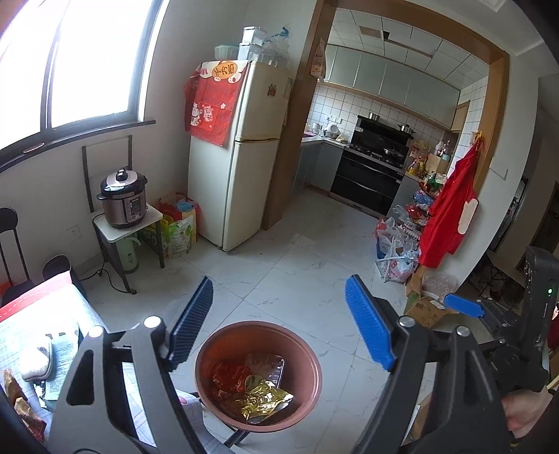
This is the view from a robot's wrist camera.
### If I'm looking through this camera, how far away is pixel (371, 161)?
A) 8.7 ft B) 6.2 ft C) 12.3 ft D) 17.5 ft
A)

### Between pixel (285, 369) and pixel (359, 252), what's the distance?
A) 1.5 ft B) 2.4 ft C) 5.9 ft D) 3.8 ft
C)

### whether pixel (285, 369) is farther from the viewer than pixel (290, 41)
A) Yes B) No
B)

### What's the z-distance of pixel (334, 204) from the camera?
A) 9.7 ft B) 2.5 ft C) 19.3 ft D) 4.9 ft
A)

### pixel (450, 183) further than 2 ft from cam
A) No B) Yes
B)

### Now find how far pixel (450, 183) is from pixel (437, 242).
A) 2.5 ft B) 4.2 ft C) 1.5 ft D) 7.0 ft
C)

